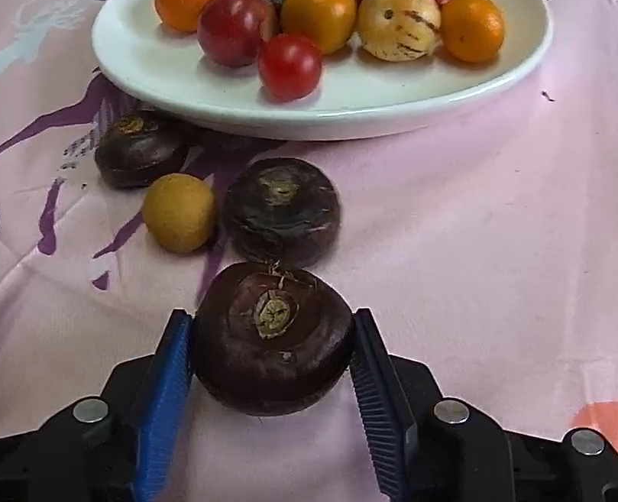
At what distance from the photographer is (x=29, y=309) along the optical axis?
0.512 ft

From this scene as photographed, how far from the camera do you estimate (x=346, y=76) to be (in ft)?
0.712

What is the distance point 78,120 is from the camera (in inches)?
8.77

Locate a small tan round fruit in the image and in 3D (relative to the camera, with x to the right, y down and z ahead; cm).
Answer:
[179, 212], at (-4.4, -1.3, 15.6)

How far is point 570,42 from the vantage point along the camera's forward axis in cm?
24.5

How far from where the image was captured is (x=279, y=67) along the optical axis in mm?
191

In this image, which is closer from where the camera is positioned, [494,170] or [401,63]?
[494,170]

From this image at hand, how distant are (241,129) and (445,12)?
0.120 metres

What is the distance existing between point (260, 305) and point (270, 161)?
6.9 centimetres

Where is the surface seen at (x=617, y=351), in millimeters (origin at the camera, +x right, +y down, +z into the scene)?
(104, 36, 132)

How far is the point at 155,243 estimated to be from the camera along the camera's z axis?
0.173 m

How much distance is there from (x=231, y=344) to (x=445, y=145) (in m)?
0.133

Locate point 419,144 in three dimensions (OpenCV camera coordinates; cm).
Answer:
(4.7, -4.5, 19.4)

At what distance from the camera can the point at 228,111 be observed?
16.0 cm

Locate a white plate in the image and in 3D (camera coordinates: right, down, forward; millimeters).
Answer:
(424, 111), at (42, -48, 159)

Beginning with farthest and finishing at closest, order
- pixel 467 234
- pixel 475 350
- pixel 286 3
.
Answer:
pixel 286 3
pixel 467 234
pixel 475 350

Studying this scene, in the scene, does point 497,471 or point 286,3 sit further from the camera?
point 286,3

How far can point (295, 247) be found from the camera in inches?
5.87

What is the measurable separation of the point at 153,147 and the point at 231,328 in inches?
3.99
